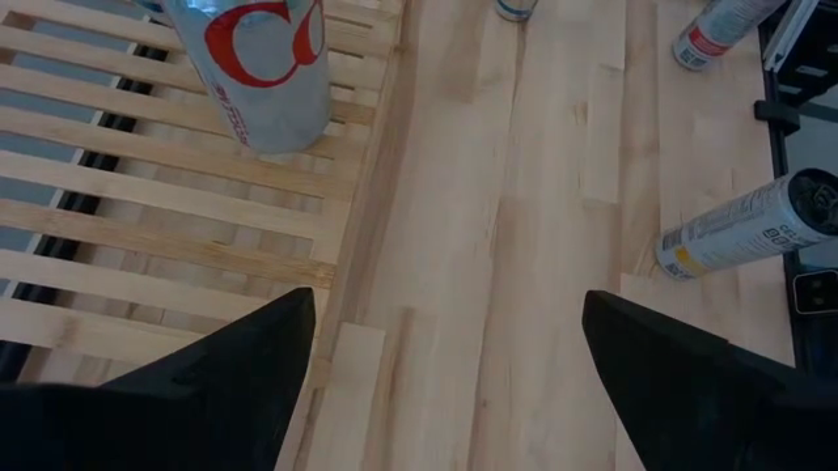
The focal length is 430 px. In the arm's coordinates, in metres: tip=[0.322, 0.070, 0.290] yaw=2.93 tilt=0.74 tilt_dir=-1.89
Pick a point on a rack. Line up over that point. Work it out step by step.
Rack: pixel (295, 268)
Spot straight below the gripper: (402, 383)
Offset right in the image ≈ -0.070 m
Offset up in the image ≈ 0.051 m
Image right, in the arm's axes = (cos(yaw), sin(yaw)) = (cos(2.93), sin(2.93)) = (-0.978, 0.210)
Image up, in the arm's axes = (-sin(yaw), cos(yaw)) = (-0.210, -0.978)
Move = offset right · image right + offset up · image up = -0.070 · (-0.978, 0.210) + 0.051 · (-0.210, -0.978) = (0.058, -0.065) m
Goal = tip + move = (0.322, 0.070) + (0.058, -0.065) = (0.380, 0.005) m
Length of the move = √(0.058² + (-0.065)²) = 0.087 m
Already lined up (within 0.02 m)? 0.087 ≥ 0.02, so no
